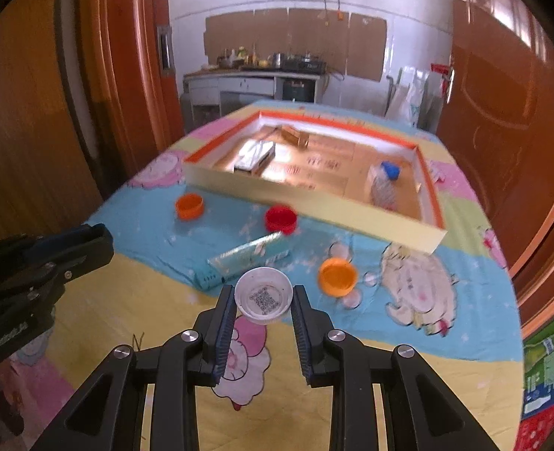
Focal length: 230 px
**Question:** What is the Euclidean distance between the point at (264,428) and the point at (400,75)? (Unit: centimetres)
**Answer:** 236.7 cm

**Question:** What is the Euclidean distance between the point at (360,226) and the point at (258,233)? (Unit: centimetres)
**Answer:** 9.8 cm

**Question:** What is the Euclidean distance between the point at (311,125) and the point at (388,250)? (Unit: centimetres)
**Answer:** 27.5 cm

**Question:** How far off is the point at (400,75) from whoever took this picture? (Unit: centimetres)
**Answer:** 153.6 cm

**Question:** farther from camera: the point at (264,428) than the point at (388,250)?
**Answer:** No

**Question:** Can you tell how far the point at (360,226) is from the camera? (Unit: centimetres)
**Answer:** 21.3 cm

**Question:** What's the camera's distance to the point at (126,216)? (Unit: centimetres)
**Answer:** 22.4 cm

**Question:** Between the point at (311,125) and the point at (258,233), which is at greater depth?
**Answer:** The point at (311,125)

